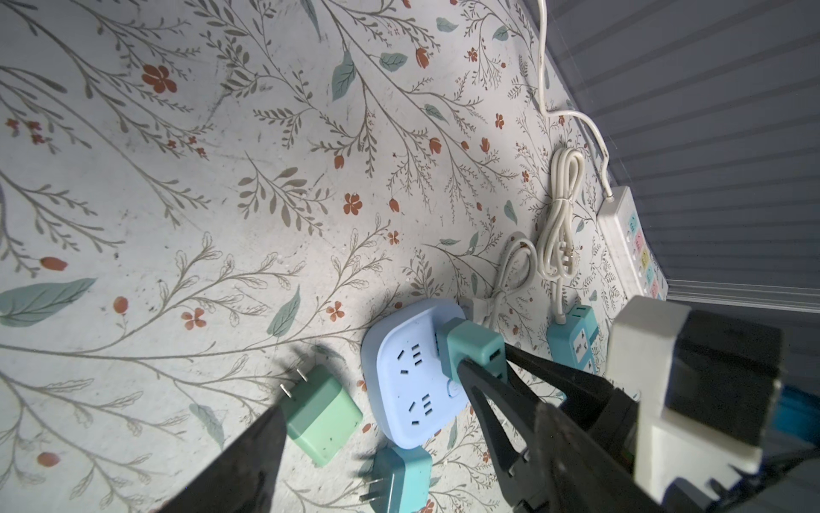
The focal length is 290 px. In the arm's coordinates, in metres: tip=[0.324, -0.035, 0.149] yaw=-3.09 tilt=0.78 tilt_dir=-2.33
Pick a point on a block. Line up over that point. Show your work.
Block: at (325, 417)
Spot straight below the gripper: (295, 340)
Error right in the image ≈ 0.013 m
Error up in the image ≈ -0.045 m
Image right, in the arm's axes = (cos(yaw), sin(yaw)) = (cos(-3.09), sin(-3.09)) = (-0.999, -0.052)
Image up, in the arm's axes = (-sin(yaw), cos(yaw)) = (0.052, -0.999)
Move = error right × image right + error up × image up = 0.013 × (-0.999, -0.052) + (-0.045) × (0.052, -0.999) = (-0.015, 0.044) m
New position = tip + move = (0.324, -0.035) + (-0.015, 0.044) = (0.309, 0.009) m
Length of the move = √((-0.015)² + 0.044²) = 0.046 m
Lined up before the move (within 0.02 m)? 0.046 ≥ 0.02, so no
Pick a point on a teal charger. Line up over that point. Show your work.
Teal charger: at (404, 480)
Spot straight below the gripper: (295, 340)
Error right in the image ≈ 0.078 m
Error up in the image ≈ -0.110 m
Image right, in the arm's axes = (cos(yaw), sin(yaw)) = (cos(-3.09), sin(-3.09)) = (-0.999, -0.052)
Image up, in the arm's axes = (-sin(yaw), cos(yaw)) = (0.052, -0.999)
Move = error right × image right + error up × image up = 0.078 × (-0.999, -0.052) + (-0.110) × (0.052, -0.999) = (-0.084, 0.106) m
New position = tip + move = (0.324, -0.035) + (-0.084, 0.106) = (0.240, 0.071) m
Length of the move = √((-0.084)² + 0.106²) = 0.135 m
Lined up before the move (within 0.02 m)? 0.135 ≥ 0.02, so no
